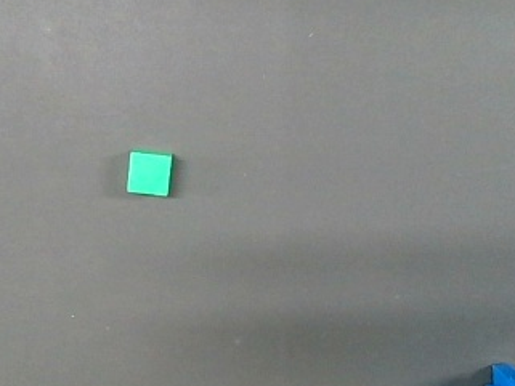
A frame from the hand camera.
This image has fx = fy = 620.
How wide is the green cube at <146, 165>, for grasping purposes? Approximately 0.036 m.
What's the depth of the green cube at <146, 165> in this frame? Around 0.542 m.
